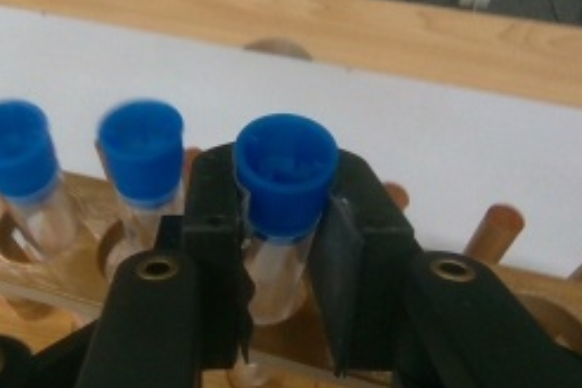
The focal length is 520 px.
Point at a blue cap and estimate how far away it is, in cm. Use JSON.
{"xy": [285, 145], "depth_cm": 7.6}
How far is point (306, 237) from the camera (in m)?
0.086
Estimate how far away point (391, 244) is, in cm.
7.2
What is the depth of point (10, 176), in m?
0.100
